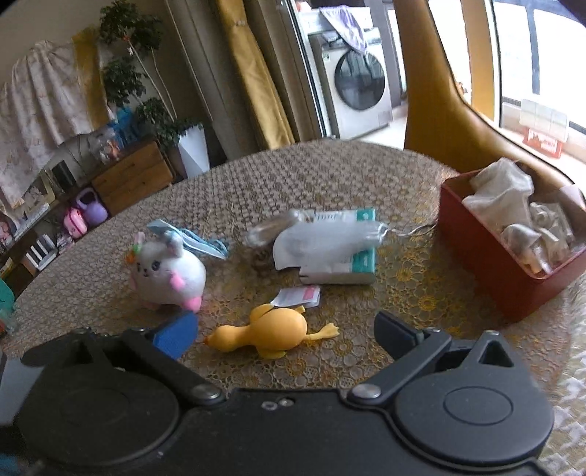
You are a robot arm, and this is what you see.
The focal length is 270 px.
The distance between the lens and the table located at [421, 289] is 0.27 m.
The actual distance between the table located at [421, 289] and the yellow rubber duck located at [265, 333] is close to 0.17 m.
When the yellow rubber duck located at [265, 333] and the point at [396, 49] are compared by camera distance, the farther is the point at [396, 49].
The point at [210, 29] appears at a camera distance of 1.19 m.
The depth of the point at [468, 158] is 0.56 m.
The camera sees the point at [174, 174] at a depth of 1.67 m.
